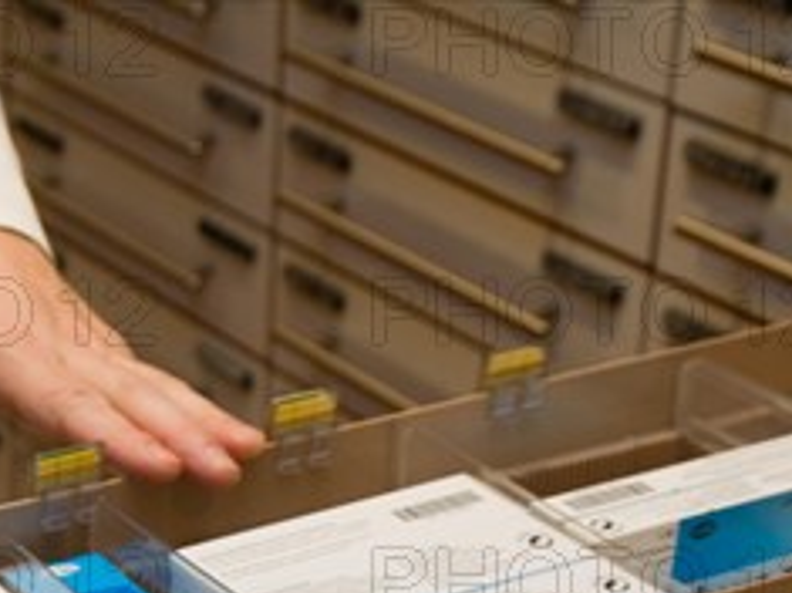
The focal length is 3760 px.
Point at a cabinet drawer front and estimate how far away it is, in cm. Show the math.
Position in the image: (503, 126)
Edge pixels: (291, 52), (655, 180)
Apparent size = sqrt((655 - 291)**2 + (180 - 52)**2) = 386 px
Actual size ~ 19.8 cm
Depth = focal length * actual size / apparent size = 3760 * 19.8 / 386 = 192.9 cm
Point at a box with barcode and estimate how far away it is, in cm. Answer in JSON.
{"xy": [416, 577], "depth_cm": 119.1}
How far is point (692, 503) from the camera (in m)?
1.235
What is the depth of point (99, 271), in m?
2.511
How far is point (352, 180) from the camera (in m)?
2.121
